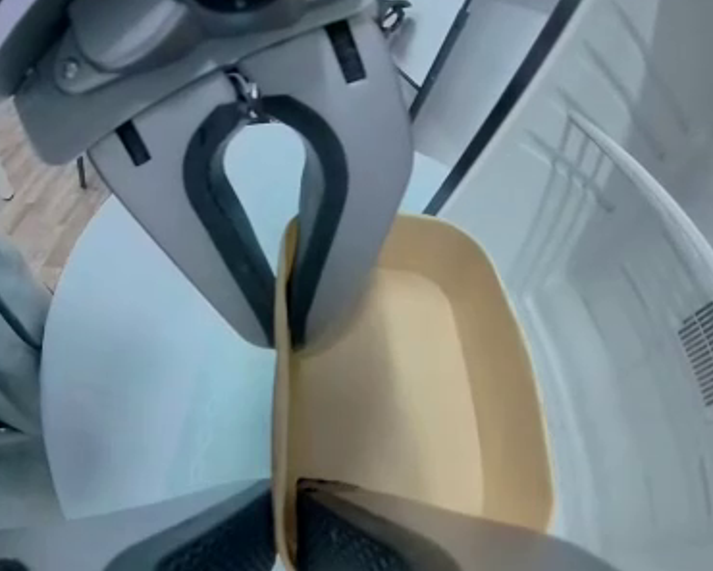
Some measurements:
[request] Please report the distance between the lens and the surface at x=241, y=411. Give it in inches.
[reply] 8.6 in.
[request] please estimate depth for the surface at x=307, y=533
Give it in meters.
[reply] 0.064 m.
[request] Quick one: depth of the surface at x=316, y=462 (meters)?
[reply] 0.109 m.
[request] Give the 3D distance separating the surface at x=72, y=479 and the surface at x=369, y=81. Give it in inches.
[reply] 12.1 in.
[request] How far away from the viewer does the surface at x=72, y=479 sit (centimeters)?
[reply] 12.4 cm.
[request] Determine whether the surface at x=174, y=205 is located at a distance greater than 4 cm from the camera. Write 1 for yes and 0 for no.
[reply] 1
